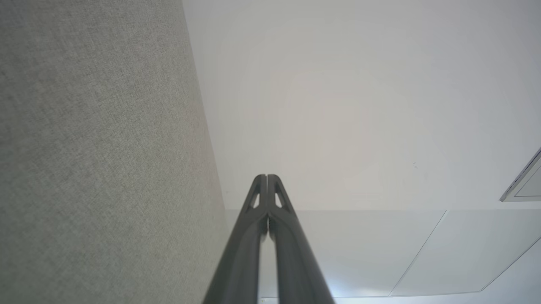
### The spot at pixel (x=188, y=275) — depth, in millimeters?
288 mm

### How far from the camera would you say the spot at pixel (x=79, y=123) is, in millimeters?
137 mm

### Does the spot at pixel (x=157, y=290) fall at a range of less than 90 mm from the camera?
No

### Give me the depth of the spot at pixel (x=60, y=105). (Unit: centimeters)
12.4 cm

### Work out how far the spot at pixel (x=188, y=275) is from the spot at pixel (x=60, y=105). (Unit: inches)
10.4 in

